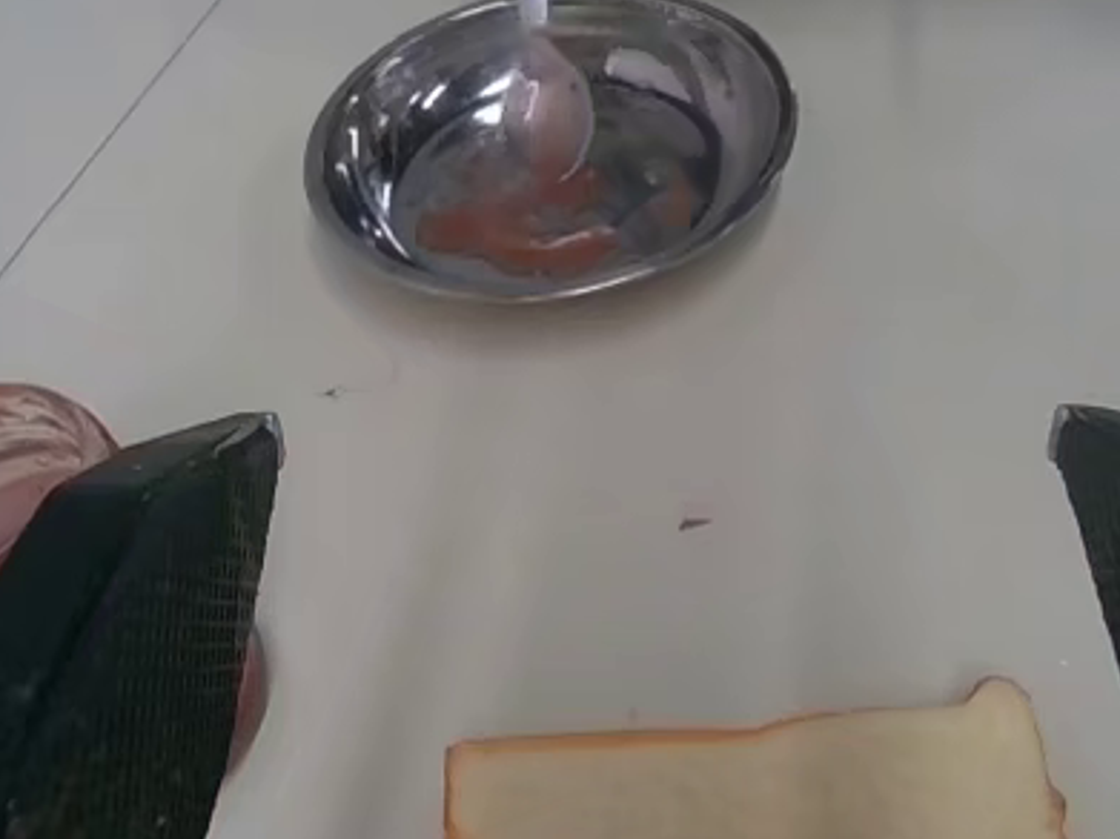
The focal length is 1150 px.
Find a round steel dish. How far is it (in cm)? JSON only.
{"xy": [694, 95], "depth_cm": 33.8}
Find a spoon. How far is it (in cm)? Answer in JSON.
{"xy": [548, 113], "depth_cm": 35.3}
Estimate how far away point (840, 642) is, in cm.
23.5
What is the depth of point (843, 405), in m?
0.277
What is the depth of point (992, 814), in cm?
20.5
